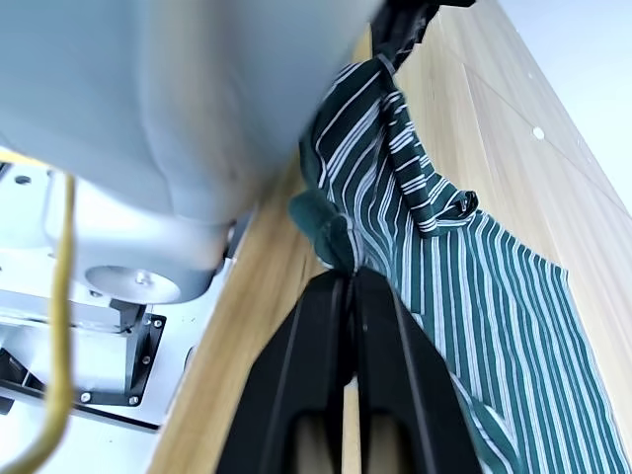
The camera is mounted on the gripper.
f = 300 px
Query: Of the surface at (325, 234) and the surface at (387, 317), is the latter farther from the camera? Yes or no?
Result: no
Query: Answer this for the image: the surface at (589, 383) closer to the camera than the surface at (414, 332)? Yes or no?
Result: no
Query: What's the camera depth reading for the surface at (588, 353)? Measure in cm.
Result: 30.9 cm
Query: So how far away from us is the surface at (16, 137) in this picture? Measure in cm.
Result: 9.7 cm
